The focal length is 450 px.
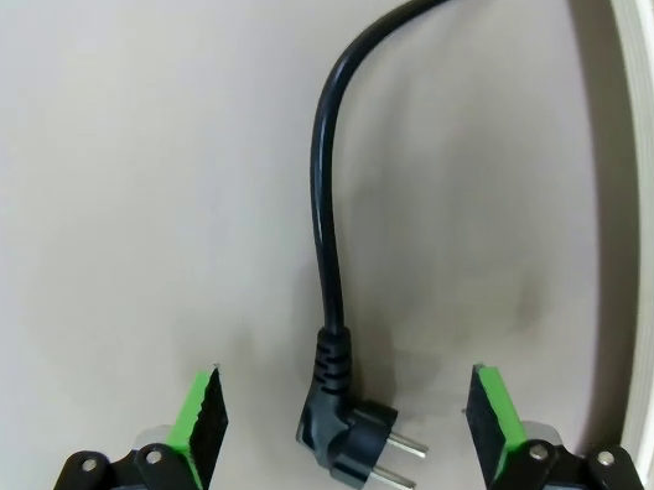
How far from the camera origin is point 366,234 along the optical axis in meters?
0.167

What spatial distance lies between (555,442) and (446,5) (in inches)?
5.96

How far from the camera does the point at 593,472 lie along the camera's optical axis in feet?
0.271

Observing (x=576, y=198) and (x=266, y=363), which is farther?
(x=266, y=363)

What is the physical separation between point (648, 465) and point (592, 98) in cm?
14.4

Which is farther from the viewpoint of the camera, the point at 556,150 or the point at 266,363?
the point at 266,363

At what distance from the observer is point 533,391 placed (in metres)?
0.174

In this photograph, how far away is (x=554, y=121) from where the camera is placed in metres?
0.153

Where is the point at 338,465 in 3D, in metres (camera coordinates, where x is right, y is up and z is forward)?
(0.004, -0.085, 0.158)

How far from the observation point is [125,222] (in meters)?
0.172

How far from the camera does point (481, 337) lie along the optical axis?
171 mm

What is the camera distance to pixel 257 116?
161 millimetres

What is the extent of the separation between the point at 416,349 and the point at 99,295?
0.138 meters

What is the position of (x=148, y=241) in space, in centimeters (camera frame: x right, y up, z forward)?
(-7.3, 0.2, 17.3)

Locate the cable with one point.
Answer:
(320, 197)

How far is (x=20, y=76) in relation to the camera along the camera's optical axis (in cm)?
16.3

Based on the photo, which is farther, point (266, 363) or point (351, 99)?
point (266, 363)
